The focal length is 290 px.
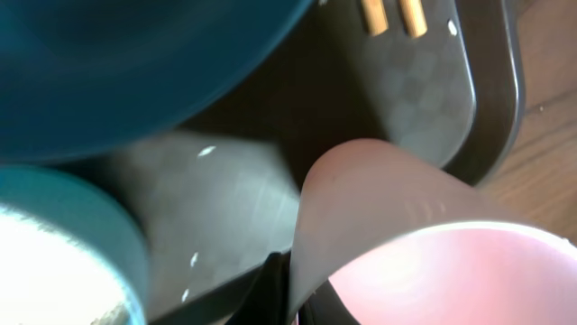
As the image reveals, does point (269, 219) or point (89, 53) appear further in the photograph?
point (269, 219)

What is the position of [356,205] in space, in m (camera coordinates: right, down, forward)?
(0.018, 0.012, 0.080)

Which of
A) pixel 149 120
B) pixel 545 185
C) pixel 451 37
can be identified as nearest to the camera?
pixel 149 120

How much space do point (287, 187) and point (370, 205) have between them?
0.074 m

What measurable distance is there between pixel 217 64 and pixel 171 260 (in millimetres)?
113

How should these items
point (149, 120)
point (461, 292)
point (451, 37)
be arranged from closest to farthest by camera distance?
point (149, 120)
point (461, 292)
point (451, 37)

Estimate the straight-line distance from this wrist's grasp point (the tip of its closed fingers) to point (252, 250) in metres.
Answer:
0.068

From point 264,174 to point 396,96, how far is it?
73 mm

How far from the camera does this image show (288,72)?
0.127 metres

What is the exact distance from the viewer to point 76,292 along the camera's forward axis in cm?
14.1

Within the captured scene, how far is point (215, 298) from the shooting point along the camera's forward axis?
0.545 feet

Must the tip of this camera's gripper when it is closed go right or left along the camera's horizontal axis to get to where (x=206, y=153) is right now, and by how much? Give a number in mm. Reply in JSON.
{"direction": "left", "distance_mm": 38}

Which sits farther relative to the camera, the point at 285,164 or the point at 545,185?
the point at 545,185

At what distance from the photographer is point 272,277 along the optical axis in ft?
0.241

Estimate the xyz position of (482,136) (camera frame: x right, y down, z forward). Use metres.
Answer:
(0.100, -0.014, 0.151)

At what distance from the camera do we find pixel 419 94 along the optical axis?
0.455ft

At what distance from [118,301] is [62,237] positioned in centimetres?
6.7

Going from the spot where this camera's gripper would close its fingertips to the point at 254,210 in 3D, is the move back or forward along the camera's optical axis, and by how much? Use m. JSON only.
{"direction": "forward", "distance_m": 0.055}

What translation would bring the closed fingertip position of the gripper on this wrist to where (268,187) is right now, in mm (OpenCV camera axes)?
(-10, -22, 51)

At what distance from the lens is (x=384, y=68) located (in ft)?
0.432

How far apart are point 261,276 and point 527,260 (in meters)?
0.074

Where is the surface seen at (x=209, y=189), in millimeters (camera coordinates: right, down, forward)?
(-39, 13, 142)

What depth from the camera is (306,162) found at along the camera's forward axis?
0.472 ft

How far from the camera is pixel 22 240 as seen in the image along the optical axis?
12.9 centimetres

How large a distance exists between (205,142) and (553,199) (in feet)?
0.687

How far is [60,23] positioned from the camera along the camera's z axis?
0.349ft

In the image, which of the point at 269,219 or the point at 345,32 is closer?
the point at 345,32
